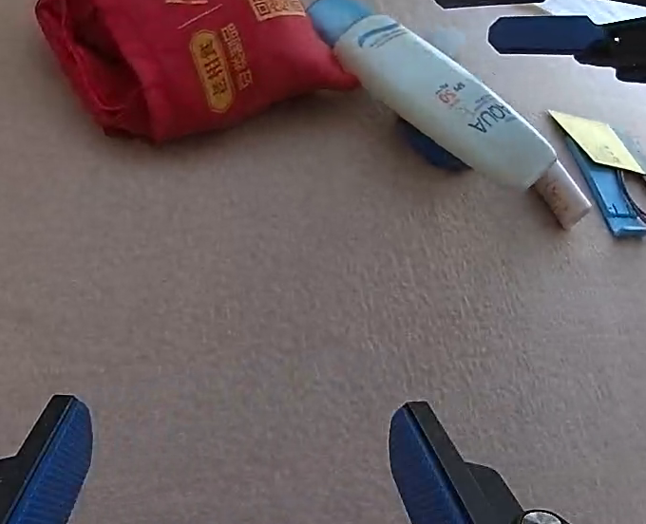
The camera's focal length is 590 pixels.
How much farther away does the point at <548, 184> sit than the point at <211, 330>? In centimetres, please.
approximately 11.1 cm
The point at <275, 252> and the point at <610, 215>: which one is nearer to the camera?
the point at <275, 252>
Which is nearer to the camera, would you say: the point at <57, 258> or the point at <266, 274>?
the point at <57, 258>
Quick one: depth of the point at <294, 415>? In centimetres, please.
approximately 21.3 cm
